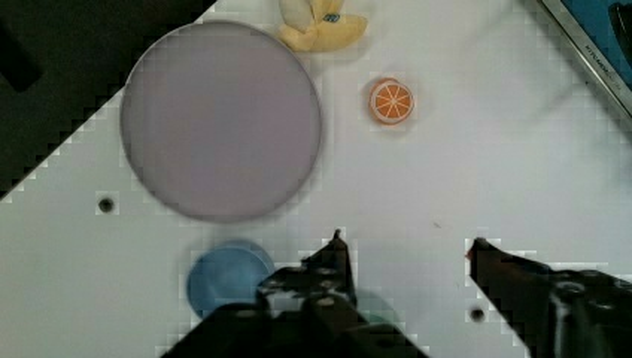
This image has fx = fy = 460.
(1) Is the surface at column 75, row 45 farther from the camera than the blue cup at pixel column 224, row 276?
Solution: yes
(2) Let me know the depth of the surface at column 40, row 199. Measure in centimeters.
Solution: It's roughly 55.2 centimeters from the lens.
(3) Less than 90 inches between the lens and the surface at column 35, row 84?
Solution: yes
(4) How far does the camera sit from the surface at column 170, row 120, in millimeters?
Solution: It's roughly 546 millimeters from the lens.
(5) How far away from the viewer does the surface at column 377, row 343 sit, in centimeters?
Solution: Estimated at 8.5 centimeters.
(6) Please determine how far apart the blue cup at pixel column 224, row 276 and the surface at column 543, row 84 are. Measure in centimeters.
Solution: roughly 45.9 centimeters
